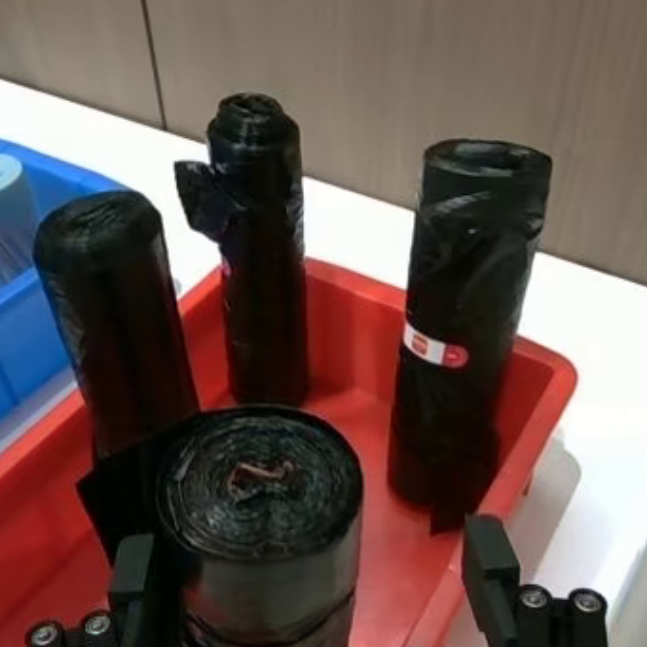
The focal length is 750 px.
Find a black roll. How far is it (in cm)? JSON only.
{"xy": [477, 232], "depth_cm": 25.6}
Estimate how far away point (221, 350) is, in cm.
38.4
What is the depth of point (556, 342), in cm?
43.4
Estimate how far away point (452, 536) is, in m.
0.329
